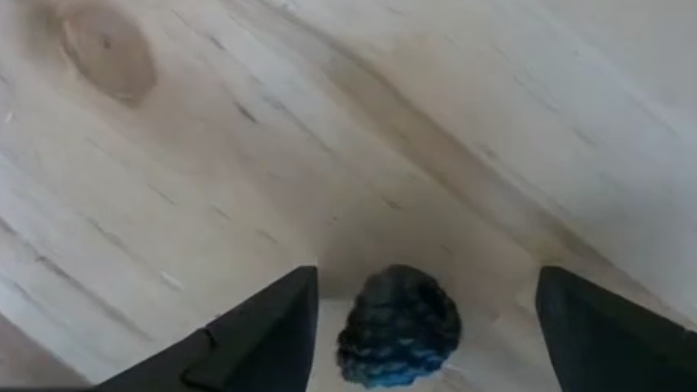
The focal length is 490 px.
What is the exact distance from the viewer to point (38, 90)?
4.28 inches

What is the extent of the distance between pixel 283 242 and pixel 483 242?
42 mm

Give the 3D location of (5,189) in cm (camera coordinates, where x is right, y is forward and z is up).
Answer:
(-7.3, 11.1, 0.1)

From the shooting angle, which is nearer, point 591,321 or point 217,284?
point 591,321

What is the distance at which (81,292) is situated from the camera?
0.365ft

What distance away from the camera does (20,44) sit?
0.108 meters

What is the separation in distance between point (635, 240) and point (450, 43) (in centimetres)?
5.7

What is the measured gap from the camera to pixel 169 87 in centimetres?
10.6

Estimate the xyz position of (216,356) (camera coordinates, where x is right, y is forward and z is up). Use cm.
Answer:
(-1.7, 6.6, -2.1)

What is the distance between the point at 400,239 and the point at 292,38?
0.047m

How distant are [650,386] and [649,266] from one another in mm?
41

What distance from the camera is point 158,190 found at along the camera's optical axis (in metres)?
0.108

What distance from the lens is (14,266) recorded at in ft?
0.368

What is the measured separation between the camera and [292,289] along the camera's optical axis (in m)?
0.091

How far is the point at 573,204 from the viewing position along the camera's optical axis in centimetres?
9.9

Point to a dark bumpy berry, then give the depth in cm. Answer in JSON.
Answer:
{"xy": [398, 327], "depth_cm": 9.2}
